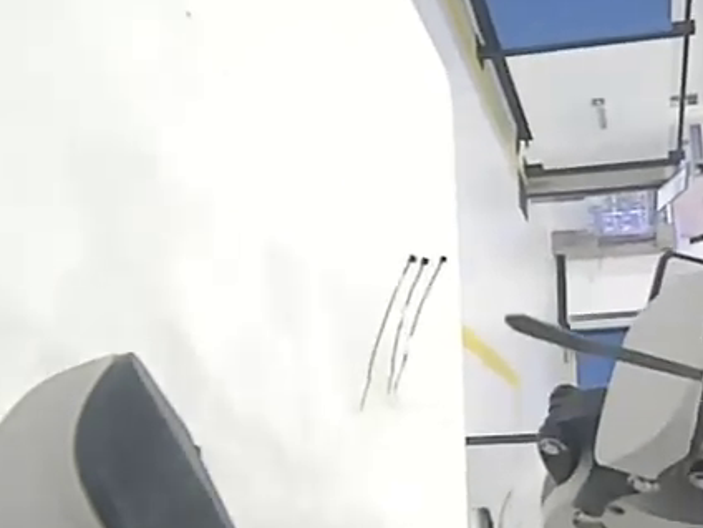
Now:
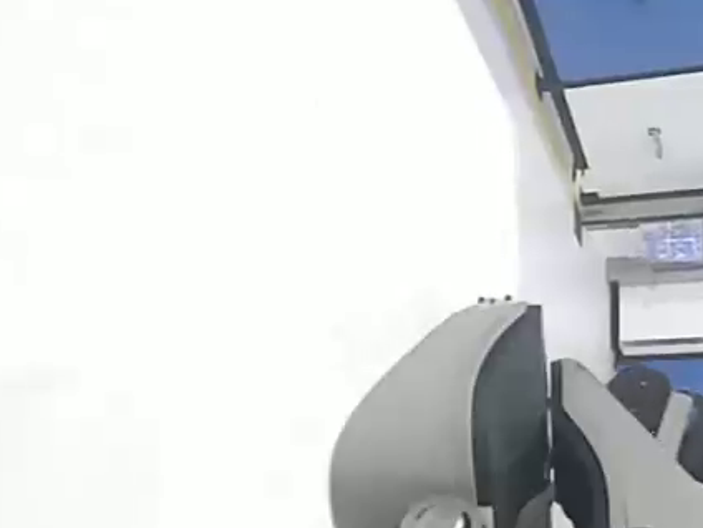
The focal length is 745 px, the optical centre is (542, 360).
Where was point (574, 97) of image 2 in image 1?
[516, 65]
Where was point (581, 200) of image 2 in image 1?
[525, 171]
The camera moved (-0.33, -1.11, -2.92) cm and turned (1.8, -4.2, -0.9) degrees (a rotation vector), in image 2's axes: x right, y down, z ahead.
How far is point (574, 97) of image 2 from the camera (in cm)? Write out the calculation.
In image 1: (516, 65)
Lens distortion: small
Corrected for the turn = (516, 65) rotated by (-1.8, 4.2, 0.9) degrees = (575, 92)
Shift in y = 92 - 97 = -5 px, too small to triangulate
Depth ≈ 358.8 cm
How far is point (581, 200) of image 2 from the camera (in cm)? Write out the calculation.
In image 1: (525, 171)
Lens distortion: small
Corrected for the turn = (525, 171) rotated by (-1.8, 4.2, 0.9) degrees = (582, 196)
Shift in y = 196 - 200 = -4 px, too small to triangulate
Depth ≈ 447.4 cm
